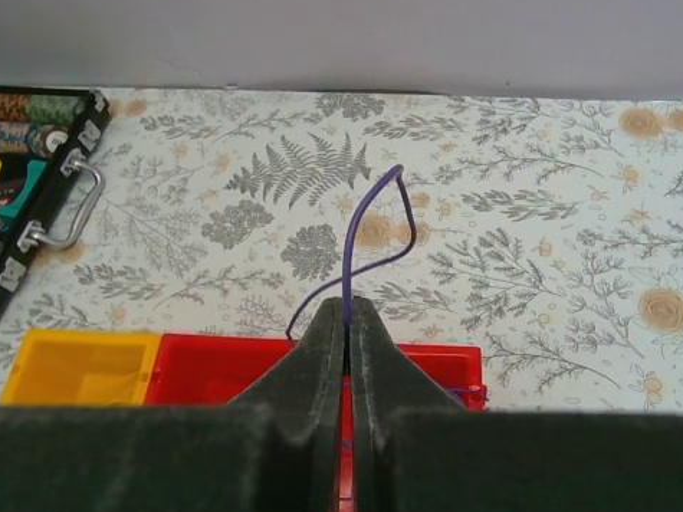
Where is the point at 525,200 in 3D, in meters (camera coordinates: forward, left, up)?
(0.530, -0.175, 0.053)

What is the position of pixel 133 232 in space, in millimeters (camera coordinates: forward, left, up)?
(597, 219, 25)

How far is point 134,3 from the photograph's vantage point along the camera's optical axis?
23.03 inches

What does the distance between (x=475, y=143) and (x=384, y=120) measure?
102mm

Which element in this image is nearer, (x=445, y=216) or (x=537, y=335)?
(x=537, y=335)

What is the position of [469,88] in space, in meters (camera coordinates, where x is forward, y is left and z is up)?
(0.605, -0.139, 0.182)

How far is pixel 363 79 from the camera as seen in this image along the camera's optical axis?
62.5 cm

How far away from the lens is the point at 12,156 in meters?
0.652

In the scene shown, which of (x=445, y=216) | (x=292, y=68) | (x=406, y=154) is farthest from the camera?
(x=292, y=68)

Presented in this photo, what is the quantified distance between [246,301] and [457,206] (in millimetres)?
220

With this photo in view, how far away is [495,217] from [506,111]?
13.4cm

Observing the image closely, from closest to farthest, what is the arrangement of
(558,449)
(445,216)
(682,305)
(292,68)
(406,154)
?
(558,449) < (682,305) < (445,216) < (406,154) < (292,68)

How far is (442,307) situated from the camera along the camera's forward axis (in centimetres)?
49.4

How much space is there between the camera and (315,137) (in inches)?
24.25

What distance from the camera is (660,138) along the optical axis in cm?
53.6

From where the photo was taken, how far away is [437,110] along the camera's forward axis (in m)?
0.604

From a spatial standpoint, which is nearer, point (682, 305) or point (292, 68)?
point (682, 305)

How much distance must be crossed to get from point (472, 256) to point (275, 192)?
0.214 meters

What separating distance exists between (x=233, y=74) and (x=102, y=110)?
162 mm

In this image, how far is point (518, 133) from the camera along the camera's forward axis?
0.570 m

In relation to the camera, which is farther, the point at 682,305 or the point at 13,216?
the point at 13,216

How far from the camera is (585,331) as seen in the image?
460 millimetres

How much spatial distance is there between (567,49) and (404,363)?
1.744 ft
